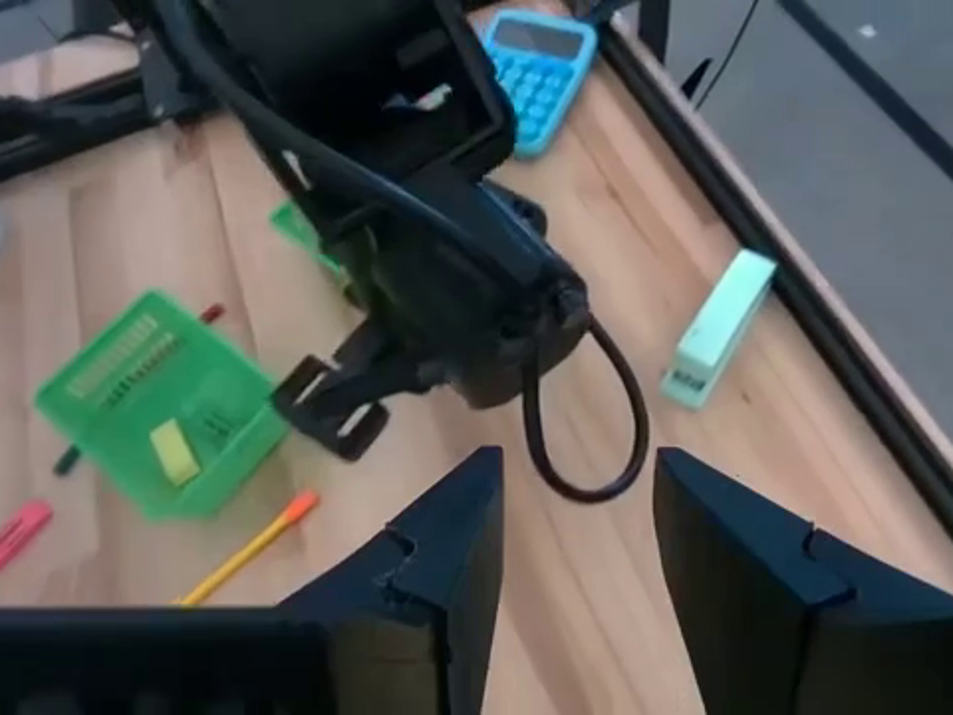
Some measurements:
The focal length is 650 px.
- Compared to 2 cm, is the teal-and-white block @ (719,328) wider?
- yes
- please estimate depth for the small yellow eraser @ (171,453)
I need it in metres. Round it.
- 0.47 m
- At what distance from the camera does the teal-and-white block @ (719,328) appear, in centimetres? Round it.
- 43 cm
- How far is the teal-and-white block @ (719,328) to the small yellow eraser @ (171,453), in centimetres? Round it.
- 40 cm
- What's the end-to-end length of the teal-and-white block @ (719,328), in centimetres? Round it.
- 12 cm
